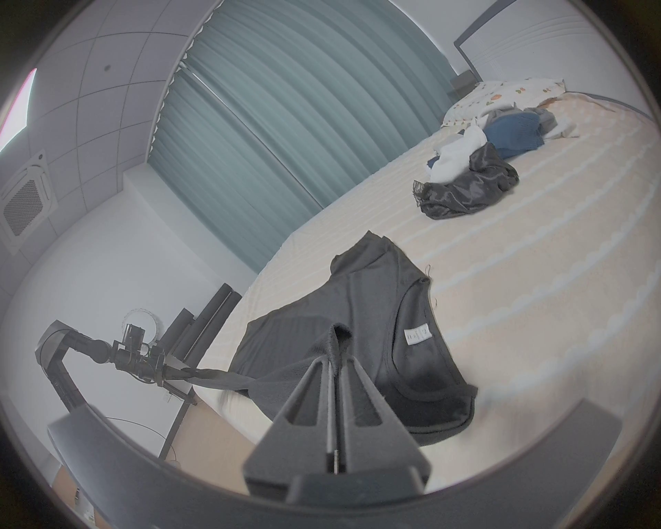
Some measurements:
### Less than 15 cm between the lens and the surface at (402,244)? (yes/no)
no

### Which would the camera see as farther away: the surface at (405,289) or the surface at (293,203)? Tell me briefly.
The surface at (293,203), by depth.

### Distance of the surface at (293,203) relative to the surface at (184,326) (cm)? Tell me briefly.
196 cm

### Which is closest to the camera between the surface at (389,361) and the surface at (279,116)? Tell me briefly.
the surface at (389,361)

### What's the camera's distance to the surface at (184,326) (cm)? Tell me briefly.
171 cm from the camera.

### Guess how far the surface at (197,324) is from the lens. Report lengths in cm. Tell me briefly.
It's about 181 cm away.

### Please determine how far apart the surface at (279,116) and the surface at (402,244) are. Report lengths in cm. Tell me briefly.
Looks like 170 cm.

